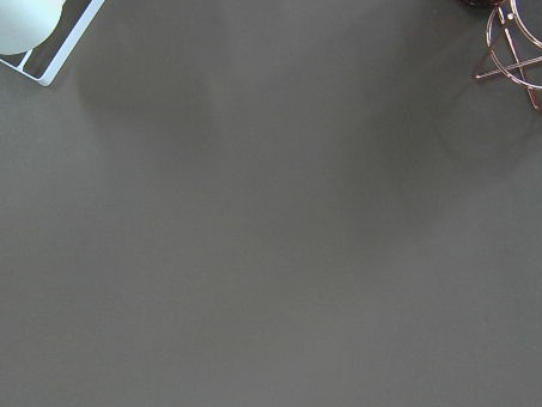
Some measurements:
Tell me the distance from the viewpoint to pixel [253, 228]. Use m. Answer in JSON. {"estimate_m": 0.469}
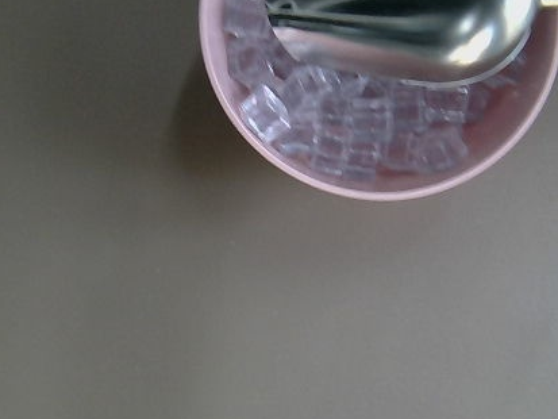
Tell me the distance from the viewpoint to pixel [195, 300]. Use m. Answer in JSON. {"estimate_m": 0.470}
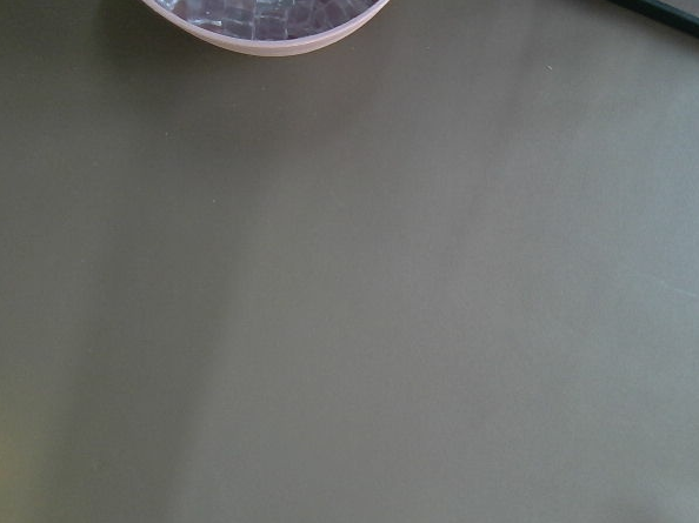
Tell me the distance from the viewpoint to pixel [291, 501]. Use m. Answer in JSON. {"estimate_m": 0.403}
